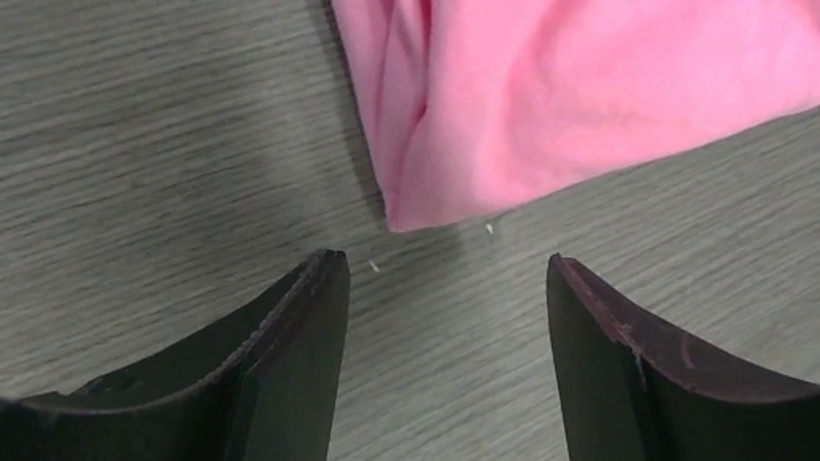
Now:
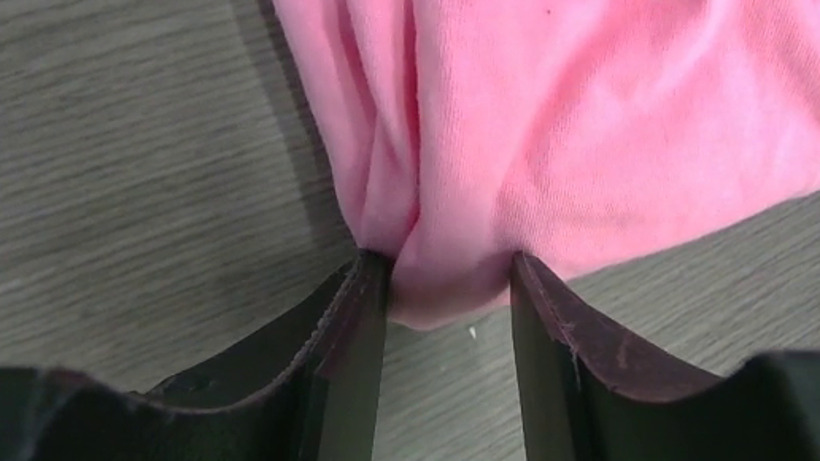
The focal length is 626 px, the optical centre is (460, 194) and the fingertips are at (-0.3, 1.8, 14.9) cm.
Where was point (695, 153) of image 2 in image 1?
[698, 55]
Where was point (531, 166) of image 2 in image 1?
[539, 63]
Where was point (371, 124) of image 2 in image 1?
[388, 17]
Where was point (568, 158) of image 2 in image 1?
[575, 56]
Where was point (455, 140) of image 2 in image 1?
[463, 27]
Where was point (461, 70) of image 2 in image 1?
out of view
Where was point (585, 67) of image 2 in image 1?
out of view
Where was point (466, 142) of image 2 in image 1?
[474, 30]
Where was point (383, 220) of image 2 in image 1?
[397, 108]
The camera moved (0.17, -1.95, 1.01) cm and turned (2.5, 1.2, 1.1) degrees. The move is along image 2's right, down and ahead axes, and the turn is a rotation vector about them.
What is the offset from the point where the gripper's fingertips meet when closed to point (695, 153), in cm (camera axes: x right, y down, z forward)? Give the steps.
Match in image 1: (698, 55)
Lens distortion: small
With the camera's turn undone = (698, 55) rotated by (-2.5, -1.2, -1.1) degrees = (679, 80)
Parallax in y = 80 − 153 = -73 px
Pixels from centre = 80 − 194 = -114 px
Depth = (focal length × move down − pixels from centre × move ahead) ÷ parallax = (626 × (-1.95) − (-114) × 1.01) ÷ (-73) = (-1220.7 − (-115.14)) ÷ (-73) = -1105.56 ÷ (-73) = 15.1 cm
Right of the camera = (x − centre x) × depth ÷ focal length = (695 − 460) × 15.1 ÷ 626 = 5.7 cm
Down from the camera = (y − centre y) × depth ÷ focal length = (153 − 194) × 15.1 ÷ 626 = -1.0 cm
From the fingertips = (right, down, depth) − fingertips = (5.7, -1.0, 15.1) − (-0.3, 1.8, 14.9) = (6.0, -2.8, 0.2) cm
Between the fingers? no
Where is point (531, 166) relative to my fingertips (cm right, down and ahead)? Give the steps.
Match in image 1: (539, 63)
Lens distortion: small
With the camera's turn undone = (539, 63) rotated by (-2.5, -1.2, -1.1) degrees = (523, 90)
Parallax in y = 90 − 166 = -76 px
Pixels from centre = 90 − 194 = -104 px
Depth = (focal length × move down − pixels from centre × move ahead) ÷ parallax = (626 × (-1.95) − (-104) × 1.01) ÷ (-76) = (-1220.7 − (-105.04)) ÷ (-76) = -1115.66 ÷ (-76) = 14.7 cm
Right of the camera = (x − centre x) × depth ÷ focal length = (531 − 460) × 14.7 ÷ 626 = 1.7 cm
Down from the camera = (y − centre y) × depth ÷ focal length = (166 − 194) × 14.7 ÷ 626 = -0.7 cm
From the fingertips = (right, down, depth) − fingertips = (1.7, -0.7, 14.7) − (-0.3, 1.8, 14.9) = (2.0, -2.5, -0.2) cm
Between the fingers? no
